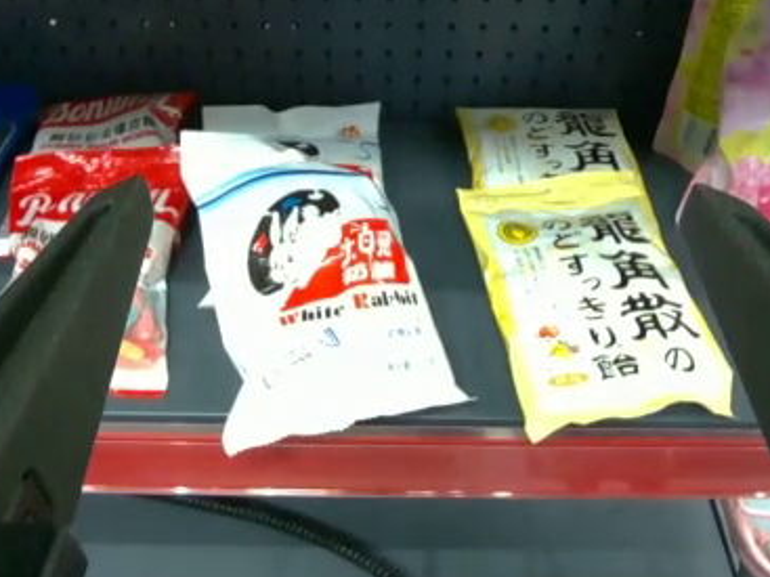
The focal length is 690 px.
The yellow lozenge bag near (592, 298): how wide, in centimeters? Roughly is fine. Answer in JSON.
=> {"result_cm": 11}
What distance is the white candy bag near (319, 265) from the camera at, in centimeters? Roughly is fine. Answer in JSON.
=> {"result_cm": 36}
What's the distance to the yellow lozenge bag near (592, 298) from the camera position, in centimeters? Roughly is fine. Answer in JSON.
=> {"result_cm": 37}
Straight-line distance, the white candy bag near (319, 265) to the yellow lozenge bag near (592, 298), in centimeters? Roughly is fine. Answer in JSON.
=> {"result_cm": 15}
